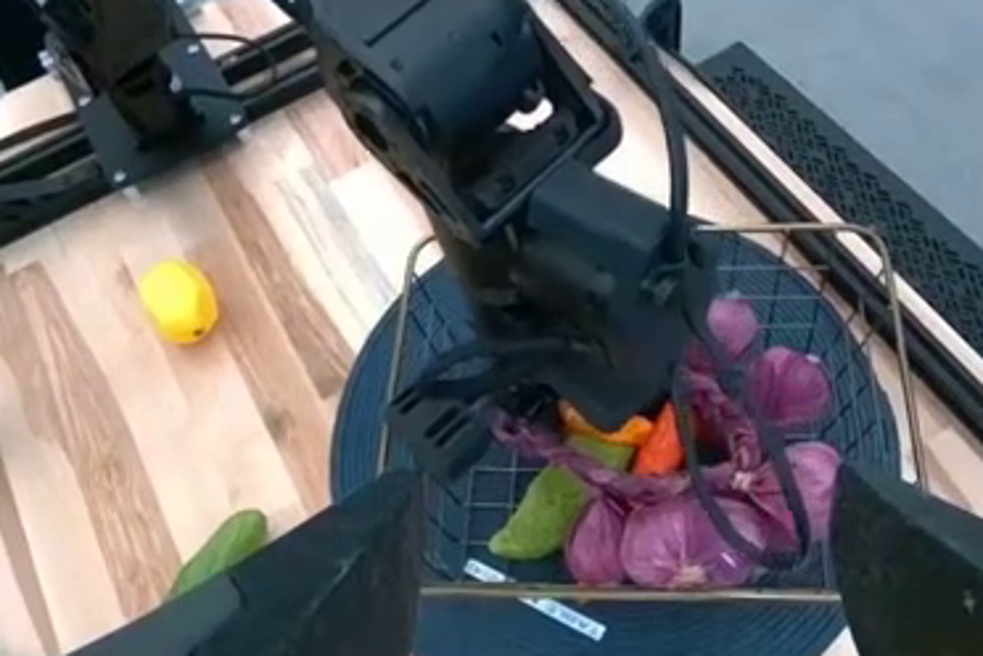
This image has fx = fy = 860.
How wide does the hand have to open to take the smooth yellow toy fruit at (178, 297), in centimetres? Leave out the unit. 5
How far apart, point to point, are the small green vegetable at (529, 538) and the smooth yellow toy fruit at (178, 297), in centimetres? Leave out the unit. 32
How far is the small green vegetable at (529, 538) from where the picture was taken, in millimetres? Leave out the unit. 528
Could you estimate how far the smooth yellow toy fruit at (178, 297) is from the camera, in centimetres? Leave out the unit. 63
